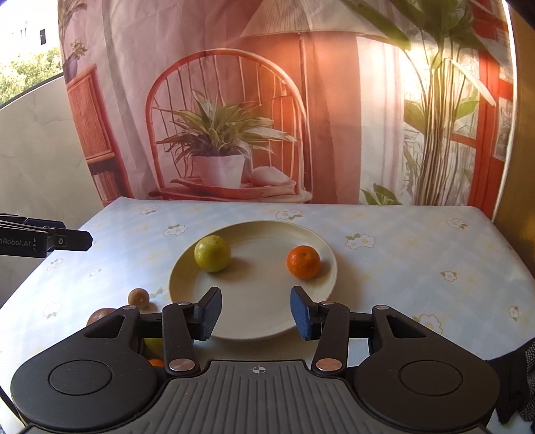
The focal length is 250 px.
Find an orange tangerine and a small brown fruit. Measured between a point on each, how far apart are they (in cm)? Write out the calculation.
Orange tangerine: at (303, 262), depth ≈ 27.2 cm
Small brown fruit: at (138, 298), depth ≈ 26.8 cm
Offset across the image ≈ 19.7 cm
Depth offset = 27.2 − 26.8 = 0.4 cm
Total distance = √(offset across the image² + depth offset²) = √(19.7² + 0.4²) = 19.7 cm
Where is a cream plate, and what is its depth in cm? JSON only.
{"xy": [267, 320], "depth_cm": 24.4}
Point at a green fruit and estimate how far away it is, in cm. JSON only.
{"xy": [212, 253], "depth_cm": 29.8}
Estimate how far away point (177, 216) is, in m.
0.471
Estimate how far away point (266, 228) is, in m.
0.358
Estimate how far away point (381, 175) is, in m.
0.489
